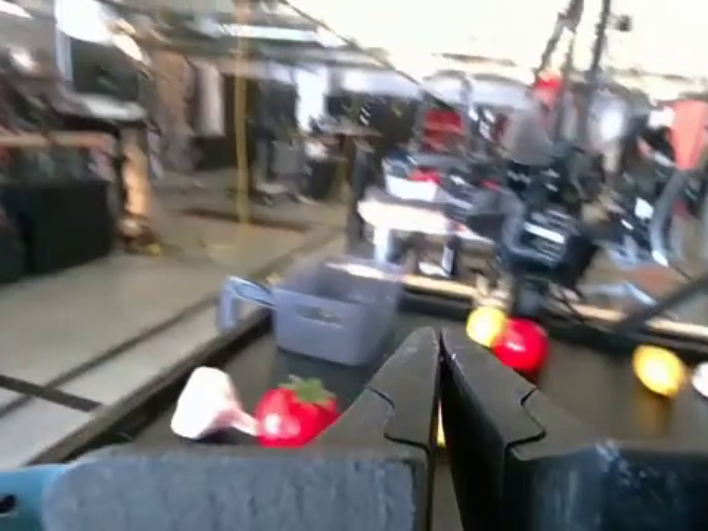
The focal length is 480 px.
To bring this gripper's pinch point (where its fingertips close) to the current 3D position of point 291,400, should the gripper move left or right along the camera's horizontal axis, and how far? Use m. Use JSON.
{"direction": "left", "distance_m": 0.070}

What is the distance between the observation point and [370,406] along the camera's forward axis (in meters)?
0.068

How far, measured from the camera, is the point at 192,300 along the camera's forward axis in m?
3.035

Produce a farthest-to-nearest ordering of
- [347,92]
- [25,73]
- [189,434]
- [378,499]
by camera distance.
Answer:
[347,92], [25,73], [189,434], [378,499]

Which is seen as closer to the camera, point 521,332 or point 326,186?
point 521,332

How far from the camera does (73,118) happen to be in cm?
373.5

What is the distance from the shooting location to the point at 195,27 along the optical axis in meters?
4.475

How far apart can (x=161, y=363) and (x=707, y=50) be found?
3.793 metres

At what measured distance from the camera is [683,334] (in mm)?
701

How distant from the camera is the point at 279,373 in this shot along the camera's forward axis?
1.809 ft

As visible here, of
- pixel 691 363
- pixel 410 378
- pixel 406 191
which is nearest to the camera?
pixel 410 378

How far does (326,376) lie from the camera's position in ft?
1.807

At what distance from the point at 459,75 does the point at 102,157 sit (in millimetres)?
3099

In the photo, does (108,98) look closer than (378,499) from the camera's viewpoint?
No

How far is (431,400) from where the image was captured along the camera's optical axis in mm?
69

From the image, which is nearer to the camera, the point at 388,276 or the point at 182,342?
the point at 388,276

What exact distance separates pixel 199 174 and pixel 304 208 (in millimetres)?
1060

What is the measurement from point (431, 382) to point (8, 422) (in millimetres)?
2157

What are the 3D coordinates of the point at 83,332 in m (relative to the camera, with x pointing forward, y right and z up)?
(2.495, -1.338, -0.335)

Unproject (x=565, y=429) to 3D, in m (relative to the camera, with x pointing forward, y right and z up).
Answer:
(0.060, 0.028, -0.022)

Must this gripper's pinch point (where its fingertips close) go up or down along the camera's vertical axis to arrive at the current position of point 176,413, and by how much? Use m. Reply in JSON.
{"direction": "down", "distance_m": 0.120}

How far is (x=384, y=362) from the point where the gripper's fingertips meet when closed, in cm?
49.9

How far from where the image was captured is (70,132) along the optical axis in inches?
143.72

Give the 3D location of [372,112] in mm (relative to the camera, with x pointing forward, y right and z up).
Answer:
(4623, 189, 1472)

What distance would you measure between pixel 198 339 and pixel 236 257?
4.993 feet

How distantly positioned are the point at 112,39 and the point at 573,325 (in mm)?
4384

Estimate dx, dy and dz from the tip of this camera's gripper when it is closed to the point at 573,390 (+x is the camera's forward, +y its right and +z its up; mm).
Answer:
(445, 245, -131)
